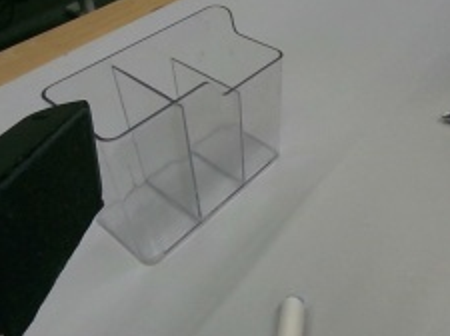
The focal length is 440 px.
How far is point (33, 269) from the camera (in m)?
0.071
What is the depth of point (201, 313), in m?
0.239
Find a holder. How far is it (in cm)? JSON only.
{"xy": [205, 105], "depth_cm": 22.9}
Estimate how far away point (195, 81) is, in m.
0.279
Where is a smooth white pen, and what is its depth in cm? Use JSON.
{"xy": [291, 315], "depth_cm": 22.5}
